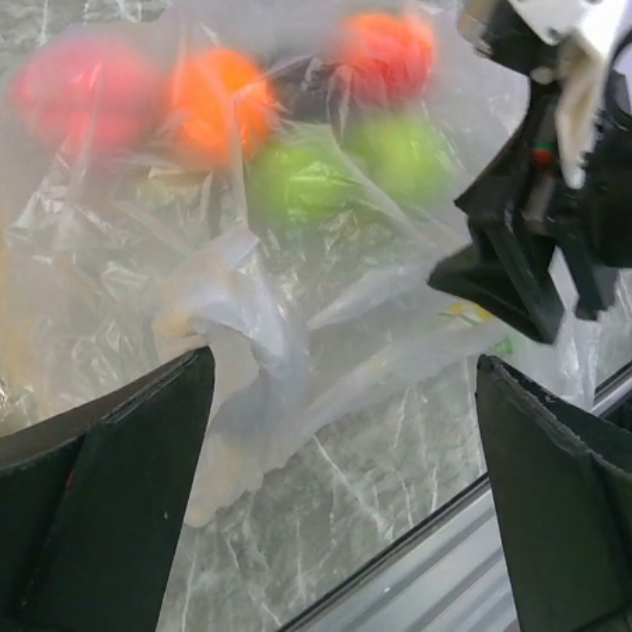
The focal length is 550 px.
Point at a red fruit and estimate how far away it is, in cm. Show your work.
Location: (88, 91)
Endpoints: (36, 54), (144, 136)
Span in the image = √((144 − 36)² + (136 − 54)²) = 136 px
Physical span ≈ 8.5 cm
Depth = focal length × physical span / span in the image = 550 × 8.5 / 136 = 34.4 cm
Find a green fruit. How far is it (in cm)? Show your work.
Location: (402, 154)
Endpoints: (376, 118), (439, 200)
Span in the image = √((439 − 376)² + (200 − 118)²) = 103 px
Physical span ≈ 8.6 cm
Depth = focal length × physical span / span in the image = 550 × 8.6 / 103 = 45.9 cm
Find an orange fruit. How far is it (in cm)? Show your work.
Location: (222, 105)
Endpoints: (178, 121), (271, 90)
Span in the image = √((271 − 178)² + (121 − 90)²) = 98 px
Physical span ≈ 7.5 cm
Depth = focal length × physical span / span in the image = 550 × 7.5 / 98 = 42.1 cm
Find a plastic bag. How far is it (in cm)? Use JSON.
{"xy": [275, 238], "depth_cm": 39.7}
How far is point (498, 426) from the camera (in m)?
0.13
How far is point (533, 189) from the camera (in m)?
0.20
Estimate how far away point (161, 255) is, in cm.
36.0
